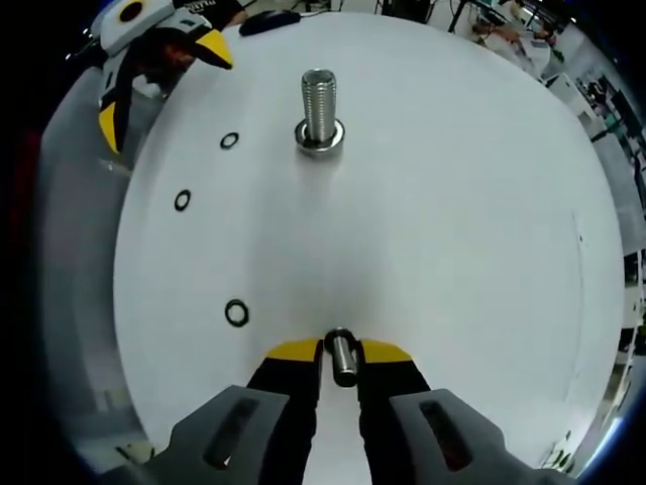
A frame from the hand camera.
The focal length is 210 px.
Operator: Work out how far pixel 450,400 is from the camera's viewpoint. (in cm) No need to be exact. Number only.
Robot: 5
Operator: Tell me the distance between pixel 320,320 and pixel 450,400. (in cm) No need to be exact. Number only.
Robot: 10
Operator: Where along the depth axis is pixel 320,320, counting from the camera? (in cm) No need to be exact. Number only.
Robot: 13
Operator: Is pixel 237,245 set back farther from the camera than pixel 377,358?
Robot: Yep.
Operator: Depth of pixel 230,354 from the viewer? (in cm) No need to be exact. Number only.
Robot: 13
Operator: If I'm looking through this camera, how far away is pixel 241,210? (in cm) No need to be exact. Number only.
Robot: 15
